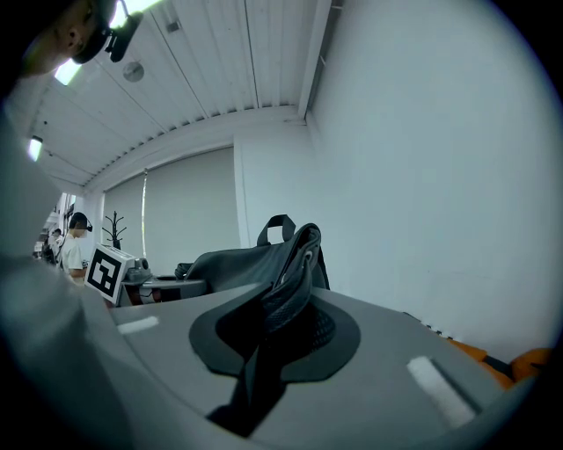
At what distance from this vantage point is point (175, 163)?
5.880 feet

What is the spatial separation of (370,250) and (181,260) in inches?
91.01

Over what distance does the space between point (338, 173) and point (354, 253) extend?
0.817 meters

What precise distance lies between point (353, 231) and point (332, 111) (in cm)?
125.6

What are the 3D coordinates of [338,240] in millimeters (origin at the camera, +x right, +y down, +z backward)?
(685, 224, -1497)

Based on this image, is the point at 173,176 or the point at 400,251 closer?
the point at 400,251

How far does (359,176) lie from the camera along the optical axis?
3.111ft

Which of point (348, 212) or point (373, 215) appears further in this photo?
point (348, 212)

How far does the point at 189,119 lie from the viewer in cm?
147.1

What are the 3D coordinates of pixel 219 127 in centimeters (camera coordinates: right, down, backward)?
(-87.2, -135.3, -156.6)

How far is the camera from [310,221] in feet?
5.041

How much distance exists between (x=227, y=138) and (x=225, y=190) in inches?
31.93

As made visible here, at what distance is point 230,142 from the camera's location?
1766mm

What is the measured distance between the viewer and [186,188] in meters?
1.753

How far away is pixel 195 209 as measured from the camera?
5.657 ft

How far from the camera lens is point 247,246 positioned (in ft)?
4.916

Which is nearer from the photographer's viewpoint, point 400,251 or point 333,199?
point 400,251

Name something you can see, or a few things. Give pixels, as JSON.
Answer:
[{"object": "bag", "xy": [233, 264]}]
